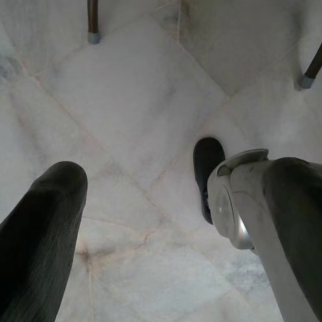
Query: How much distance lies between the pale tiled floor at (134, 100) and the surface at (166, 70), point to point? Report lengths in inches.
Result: 3.6 inches.
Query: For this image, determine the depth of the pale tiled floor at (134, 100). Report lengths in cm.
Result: 58.6 centimetres.
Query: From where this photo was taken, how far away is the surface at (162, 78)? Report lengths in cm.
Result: 57.6 centimetres.
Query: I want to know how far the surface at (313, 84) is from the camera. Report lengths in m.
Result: 0.563 metres.
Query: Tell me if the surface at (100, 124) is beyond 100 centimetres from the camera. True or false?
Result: False.
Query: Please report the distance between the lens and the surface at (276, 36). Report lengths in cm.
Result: 56.8 centimetres.
